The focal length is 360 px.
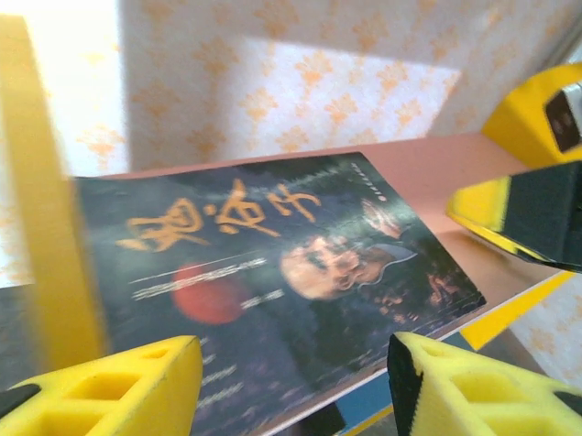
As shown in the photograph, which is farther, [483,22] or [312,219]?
[483,22]

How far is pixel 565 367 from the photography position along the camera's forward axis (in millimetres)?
722

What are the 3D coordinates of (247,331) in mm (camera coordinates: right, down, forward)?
(-20, 53, 168)

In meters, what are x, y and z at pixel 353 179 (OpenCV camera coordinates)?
(0.046, -0.028, 0.270)

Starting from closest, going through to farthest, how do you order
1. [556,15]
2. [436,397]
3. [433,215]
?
[436,397] < [433,215] < [556,15]

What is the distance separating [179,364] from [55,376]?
24 millimetres

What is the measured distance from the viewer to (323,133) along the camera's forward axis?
61.1 centimetres

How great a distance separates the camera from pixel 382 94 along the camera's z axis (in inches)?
23.47

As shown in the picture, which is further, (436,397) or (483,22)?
(483,22)

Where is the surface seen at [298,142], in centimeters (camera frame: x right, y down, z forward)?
(1.2, -12.6, 60.4)

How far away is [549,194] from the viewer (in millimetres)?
206

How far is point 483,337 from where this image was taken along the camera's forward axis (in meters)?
0.545

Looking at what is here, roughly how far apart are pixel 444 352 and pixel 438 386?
0.050 ft

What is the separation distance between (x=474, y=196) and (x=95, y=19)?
1.338 ft

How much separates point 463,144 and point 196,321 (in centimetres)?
40.8

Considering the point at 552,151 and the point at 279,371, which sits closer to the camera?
the point at 279,371

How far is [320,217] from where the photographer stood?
9.23 inches

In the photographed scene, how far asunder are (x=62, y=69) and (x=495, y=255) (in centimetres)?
48.2

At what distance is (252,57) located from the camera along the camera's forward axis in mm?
470

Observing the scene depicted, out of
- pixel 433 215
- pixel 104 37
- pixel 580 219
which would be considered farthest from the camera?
pixel 104 37

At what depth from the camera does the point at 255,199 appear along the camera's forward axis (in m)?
0.229

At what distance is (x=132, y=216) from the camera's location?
7.54 inches

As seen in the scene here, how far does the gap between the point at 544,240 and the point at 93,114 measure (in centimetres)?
48.3
